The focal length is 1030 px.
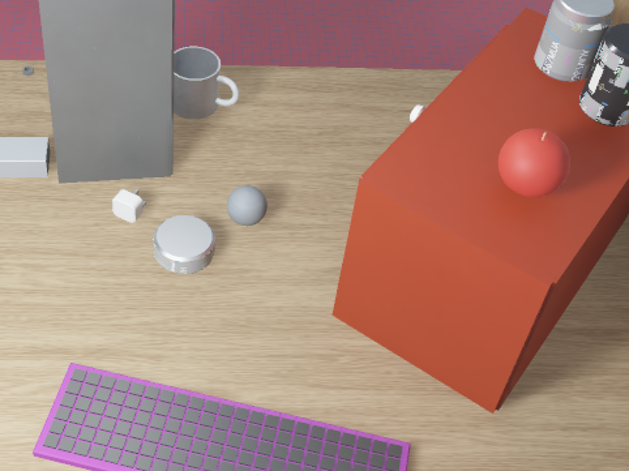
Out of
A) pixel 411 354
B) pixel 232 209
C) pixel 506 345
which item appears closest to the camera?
pixel 506 345

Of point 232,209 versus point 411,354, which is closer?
point 411,354

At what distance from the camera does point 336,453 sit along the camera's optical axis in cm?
123.9

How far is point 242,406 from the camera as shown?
126.9 cm

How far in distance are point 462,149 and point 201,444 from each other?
0.473 meters

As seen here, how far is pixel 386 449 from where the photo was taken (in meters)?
1.254

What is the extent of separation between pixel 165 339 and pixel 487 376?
1.351 feet

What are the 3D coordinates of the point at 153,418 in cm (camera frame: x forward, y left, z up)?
(124.1, 19.5, -22.1)

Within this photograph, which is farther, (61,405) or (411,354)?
(411,354)

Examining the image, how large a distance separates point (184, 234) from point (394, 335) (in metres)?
0.320

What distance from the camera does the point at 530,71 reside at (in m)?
1.365

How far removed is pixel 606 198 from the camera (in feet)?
4.011

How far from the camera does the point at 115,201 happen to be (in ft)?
4.730

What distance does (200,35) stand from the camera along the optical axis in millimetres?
2705

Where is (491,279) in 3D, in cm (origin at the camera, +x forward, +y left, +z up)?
(117.1, -19.8, -5.0)

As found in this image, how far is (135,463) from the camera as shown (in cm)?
120.2

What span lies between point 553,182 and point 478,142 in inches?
5.07
